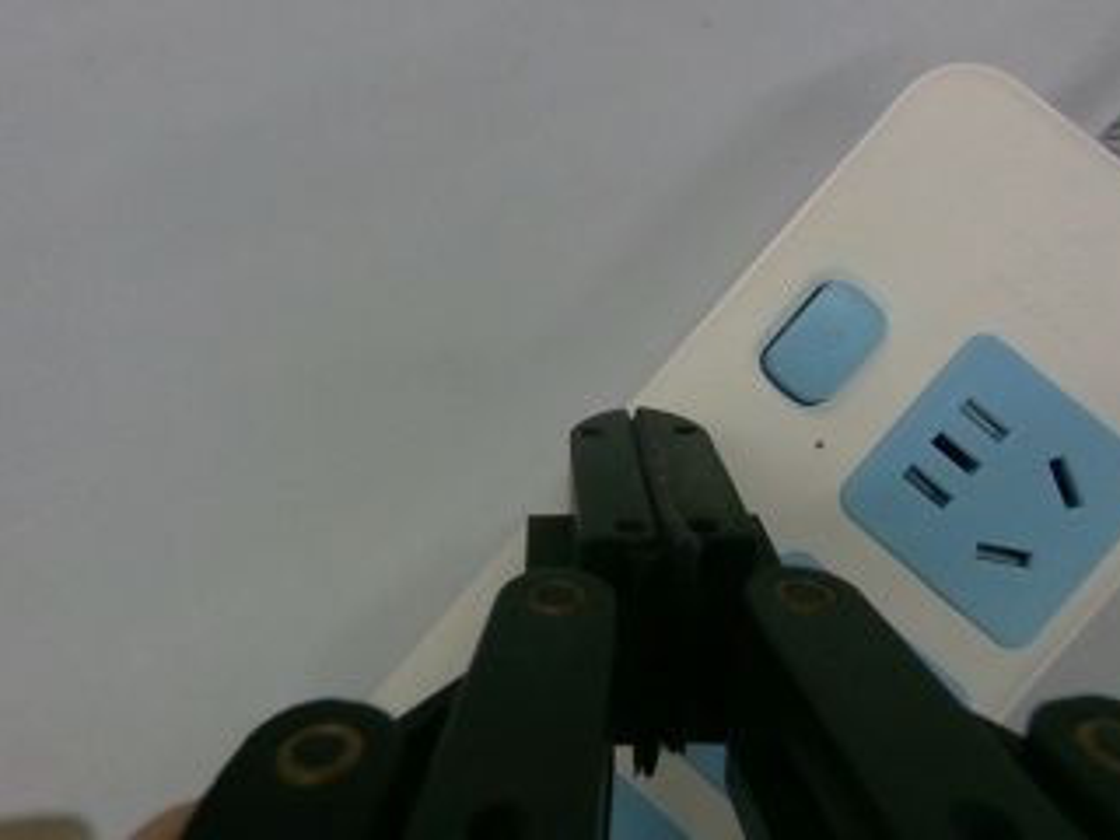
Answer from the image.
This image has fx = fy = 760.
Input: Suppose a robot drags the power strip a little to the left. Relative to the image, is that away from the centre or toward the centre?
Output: Toward the centre
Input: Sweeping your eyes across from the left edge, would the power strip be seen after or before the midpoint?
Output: After
